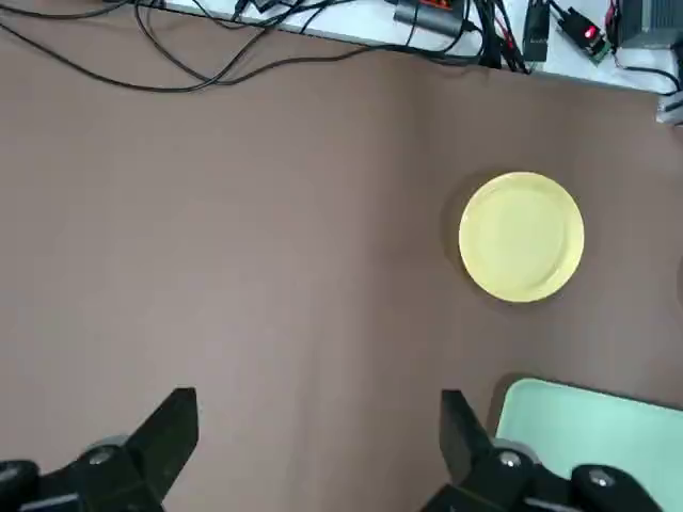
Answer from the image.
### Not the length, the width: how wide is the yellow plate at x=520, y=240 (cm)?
roughly 18.4 cm

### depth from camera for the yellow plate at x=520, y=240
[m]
The depth is 0.606 m.

